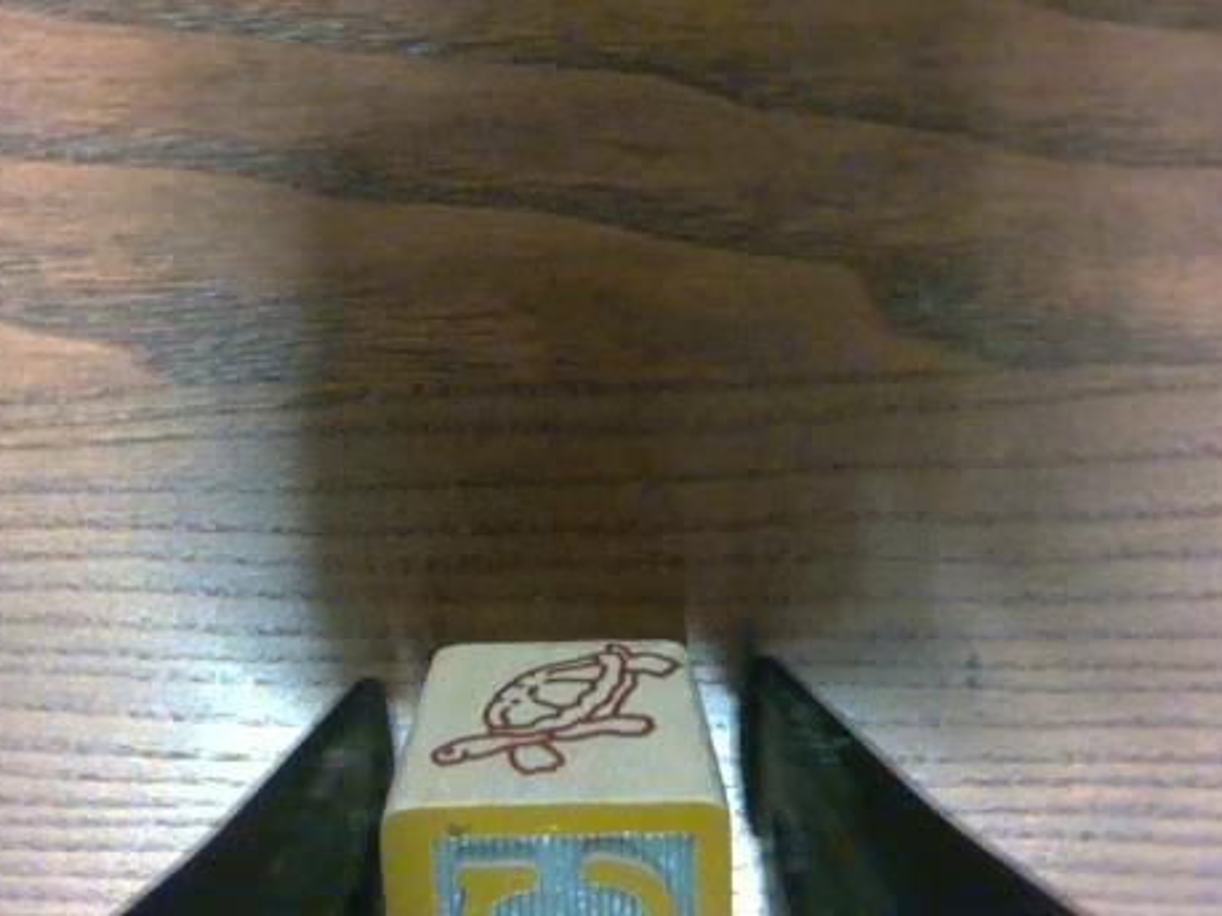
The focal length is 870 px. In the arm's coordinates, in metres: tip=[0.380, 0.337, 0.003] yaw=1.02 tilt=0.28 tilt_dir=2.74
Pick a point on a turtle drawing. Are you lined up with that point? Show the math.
Turtle drawing: pixel (552, 706)
Going straight down, the gripper lands at: (546, 749)
Error right in the picture ≈ 0.001 m
Error up in the picture ≈ 0.009 m
Picture right, in the arm's axes = (cos(yaw), sin(yaw)) = (cos(1.02), sin(1.02)) = (0.523, 0.852)
Picture up, in the arm's axes = (-sin(yaw), cos(yaw)) = (-0.852, 0.523)
Move = error right · picture right + error up · picture up = 0.001 · (0.523, 0.852) + 0.009 · (-0.852, 0.523) = (-0.007, 0.006) m
Goal = tip + move = (0.380, 0.337) + (-0.007, 0.006) = (0.373, 0.343) m
Distance to move = √((-0.007)² + 0.006²) = 0.009 m
Lined up (within 0.02 m)? 0.009 < 0.02, so yes
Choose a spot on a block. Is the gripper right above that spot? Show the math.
Block: pixel (552, 808)
Going straight down, the gripper lands at: (546, 749)
Error right in the picture ≈ 0.002 m
Error up in the picture ≈ 0.007 m (measured in the arm's xy plane; from this camera angle, the point appears below the landing spot)
Picture right, in the arm's axes = (cos(yaw), sin(yaw)) = (cos(1.02), sin(1.02)) = (0.523, 0.852)
Picture up, in the arm's axes = (-sin(yaw), cos(yaw)) = (-0.852, 0.523)
Move = error right · picture right + error up · picture up = 0.002 · (0.523, 0.852) + 0.007 · (-0.852, 0.523) = (-0.005, 0.005) m
Goal = tip + move = (0.380, 0.337) + (-0.005, 0.005) = (0.375, 0.342) m
Distance to move = √((-0.005)² + 0.005²) = 0.007 m
Lined up (within 0.02 m)? 0.007 < 0.02, so yes
